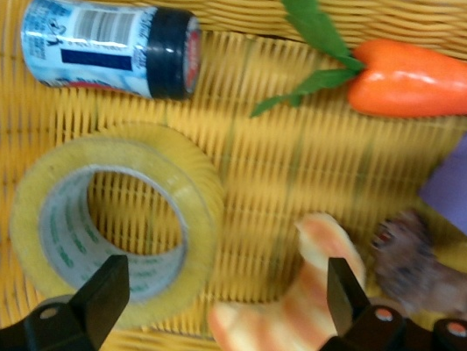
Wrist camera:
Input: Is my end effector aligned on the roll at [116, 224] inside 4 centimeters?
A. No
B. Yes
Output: A.
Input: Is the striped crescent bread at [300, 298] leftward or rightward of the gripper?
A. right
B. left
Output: A.
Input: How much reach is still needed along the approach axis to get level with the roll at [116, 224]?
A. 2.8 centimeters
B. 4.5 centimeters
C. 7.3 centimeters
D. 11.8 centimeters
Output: C.
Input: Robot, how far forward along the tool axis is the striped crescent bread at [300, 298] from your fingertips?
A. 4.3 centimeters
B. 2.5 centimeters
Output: A.
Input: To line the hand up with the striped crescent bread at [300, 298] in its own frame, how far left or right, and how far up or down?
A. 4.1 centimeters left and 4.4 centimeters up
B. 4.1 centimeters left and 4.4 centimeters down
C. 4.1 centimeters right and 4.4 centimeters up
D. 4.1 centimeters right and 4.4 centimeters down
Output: D.
